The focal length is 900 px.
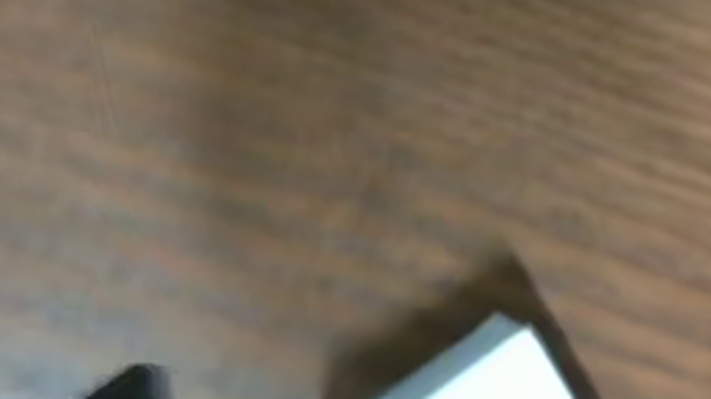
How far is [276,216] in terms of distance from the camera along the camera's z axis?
210 millimetres

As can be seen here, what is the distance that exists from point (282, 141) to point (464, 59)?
1.90 inches

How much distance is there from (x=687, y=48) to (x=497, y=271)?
7.7cm

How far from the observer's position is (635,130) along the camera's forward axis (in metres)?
0.223

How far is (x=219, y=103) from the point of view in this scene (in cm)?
20.7

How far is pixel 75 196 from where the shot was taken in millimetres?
203

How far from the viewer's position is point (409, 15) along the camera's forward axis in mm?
213

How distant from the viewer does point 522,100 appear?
0.218 meters

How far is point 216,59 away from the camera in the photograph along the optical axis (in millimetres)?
207

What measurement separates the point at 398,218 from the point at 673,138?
0.075 metres

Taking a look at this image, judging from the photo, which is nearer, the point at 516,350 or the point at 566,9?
the point at 516,350

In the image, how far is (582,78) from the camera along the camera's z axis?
220 mm

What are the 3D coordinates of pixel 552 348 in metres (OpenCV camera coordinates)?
(0.049, 0.036, 0.221)

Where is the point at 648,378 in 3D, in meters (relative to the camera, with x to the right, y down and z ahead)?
(0.074, 0.045, 0.225)

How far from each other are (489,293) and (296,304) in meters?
0.046

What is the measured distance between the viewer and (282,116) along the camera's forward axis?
8.25 inches

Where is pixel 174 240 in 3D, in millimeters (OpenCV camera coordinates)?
(-39, 9, 207)

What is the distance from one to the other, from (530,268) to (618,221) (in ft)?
0.086

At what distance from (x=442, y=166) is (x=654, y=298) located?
0.065m
